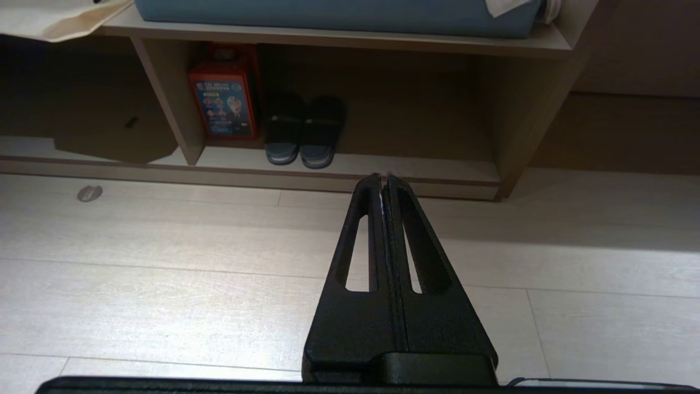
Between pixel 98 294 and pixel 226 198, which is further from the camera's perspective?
pixel 226 198

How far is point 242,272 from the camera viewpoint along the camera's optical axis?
80.2 cm

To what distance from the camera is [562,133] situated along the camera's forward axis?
1.127 m

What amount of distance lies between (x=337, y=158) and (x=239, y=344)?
0.496 metres

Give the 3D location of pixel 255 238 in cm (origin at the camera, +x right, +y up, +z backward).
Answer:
(-23.2, -9.5, -86.2)

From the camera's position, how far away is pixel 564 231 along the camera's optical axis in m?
0.899

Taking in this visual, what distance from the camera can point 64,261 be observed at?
2.638ft

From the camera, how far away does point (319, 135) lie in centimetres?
94.0

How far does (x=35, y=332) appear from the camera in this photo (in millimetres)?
704

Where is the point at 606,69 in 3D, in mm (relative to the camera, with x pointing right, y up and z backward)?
(860, 434, -1187)

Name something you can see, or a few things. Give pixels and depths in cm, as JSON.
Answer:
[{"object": "shoe shelf", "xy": [350, 164], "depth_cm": 92.4}]

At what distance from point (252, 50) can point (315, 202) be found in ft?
1.356

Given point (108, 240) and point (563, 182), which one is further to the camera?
point (563, 182)

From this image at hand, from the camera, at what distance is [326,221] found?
899 mm

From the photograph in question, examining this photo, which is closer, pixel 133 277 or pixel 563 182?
pixel 133 277

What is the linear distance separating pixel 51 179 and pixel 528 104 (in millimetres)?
1223

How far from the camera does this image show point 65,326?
0.714 metres

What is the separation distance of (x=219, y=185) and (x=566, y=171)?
98.4 centimetres
